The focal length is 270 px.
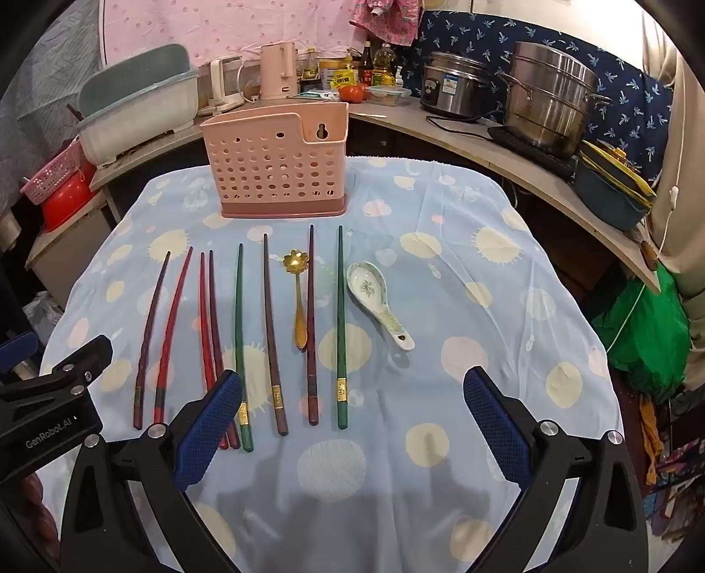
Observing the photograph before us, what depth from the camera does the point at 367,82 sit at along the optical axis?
0.958 meters

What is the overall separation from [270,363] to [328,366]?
0.162 feet

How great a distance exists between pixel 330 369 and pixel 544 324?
22.9cm

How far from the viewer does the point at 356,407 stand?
0.199 metres

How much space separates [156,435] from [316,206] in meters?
0.336

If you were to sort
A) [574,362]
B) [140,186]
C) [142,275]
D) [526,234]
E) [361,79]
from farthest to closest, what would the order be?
[361,79] → [140,186] → [526,234] → [142,275] → [574,362]

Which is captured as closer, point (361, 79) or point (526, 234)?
point (526, 234)

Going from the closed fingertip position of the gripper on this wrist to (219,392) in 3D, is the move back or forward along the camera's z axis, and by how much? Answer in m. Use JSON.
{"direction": "back", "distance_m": 0.040}

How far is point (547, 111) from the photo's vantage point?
461mm

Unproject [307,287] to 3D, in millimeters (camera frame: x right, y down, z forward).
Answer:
(-48, -9, 275)

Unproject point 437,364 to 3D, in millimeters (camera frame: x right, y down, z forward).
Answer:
(71, 58, 222)

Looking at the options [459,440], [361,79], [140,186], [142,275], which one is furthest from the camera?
[361,79]

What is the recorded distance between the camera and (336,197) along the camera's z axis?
13.65 inches

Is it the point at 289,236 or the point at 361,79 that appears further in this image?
the point at 361,79

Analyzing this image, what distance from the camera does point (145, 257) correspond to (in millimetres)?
300

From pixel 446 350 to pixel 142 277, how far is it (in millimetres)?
369

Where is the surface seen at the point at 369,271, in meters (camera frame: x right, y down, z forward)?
(0.015, -0.026, 0.286)

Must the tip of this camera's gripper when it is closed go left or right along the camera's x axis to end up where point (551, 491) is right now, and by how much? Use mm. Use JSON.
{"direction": "right", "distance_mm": 45}

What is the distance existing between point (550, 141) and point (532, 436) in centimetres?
82.4

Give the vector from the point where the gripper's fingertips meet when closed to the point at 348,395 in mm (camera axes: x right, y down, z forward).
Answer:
(-6, 41, 76)

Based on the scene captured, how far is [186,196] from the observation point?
394 mm

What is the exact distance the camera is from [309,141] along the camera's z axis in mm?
329

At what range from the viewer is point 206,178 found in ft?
1.372

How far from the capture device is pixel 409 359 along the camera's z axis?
225 millimetres

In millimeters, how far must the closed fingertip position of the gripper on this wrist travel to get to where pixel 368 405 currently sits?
85

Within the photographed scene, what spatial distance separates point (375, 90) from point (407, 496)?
111.6 centimetres

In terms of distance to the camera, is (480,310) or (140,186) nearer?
(480,310)
